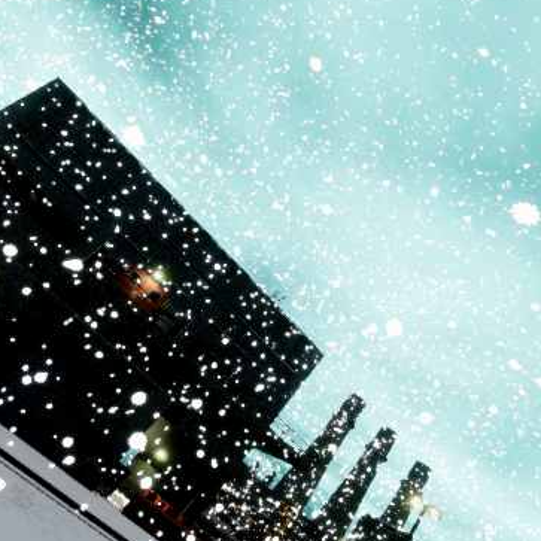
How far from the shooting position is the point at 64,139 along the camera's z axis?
3176cm

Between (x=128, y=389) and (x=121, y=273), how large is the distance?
1038 cm

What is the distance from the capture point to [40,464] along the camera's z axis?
1937 centimetres

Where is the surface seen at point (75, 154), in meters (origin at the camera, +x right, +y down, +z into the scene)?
(-11.48, -6.96, 31.89)

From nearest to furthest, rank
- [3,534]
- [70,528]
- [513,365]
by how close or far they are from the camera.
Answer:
[513,365] < [3,534] < [70,528]

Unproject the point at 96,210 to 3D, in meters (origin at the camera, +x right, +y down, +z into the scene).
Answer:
(-10.31, -3.54, 31.75)

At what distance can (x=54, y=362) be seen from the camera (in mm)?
22522

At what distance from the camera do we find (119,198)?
32.4 metres

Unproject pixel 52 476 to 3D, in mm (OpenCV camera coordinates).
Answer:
(-7766, 7631, 18908)

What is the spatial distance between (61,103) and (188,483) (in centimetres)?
2475

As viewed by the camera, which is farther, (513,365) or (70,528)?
(70,528)

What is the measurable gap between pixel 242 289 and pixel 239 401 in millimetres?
8037

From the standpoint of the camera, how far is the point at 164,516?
2264cm

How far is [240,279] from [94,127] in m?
13.1

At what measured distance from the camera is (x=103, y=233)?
103 feet

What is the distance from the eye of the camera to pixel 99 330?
101ft

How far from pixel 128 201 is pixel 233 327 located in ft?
34.5

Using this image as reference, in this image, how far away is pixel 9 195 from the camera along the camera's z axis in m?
30.2

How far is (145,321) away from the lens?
2865 cm

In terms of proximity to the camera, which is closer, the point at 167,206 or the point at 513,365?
the point at 513,365

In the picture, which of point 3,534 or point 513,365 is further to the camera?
point 3,534

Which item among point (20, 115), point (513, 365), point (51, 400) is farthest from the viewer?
point (20, 115)

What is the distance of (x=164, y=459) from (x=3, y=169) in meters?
19.4
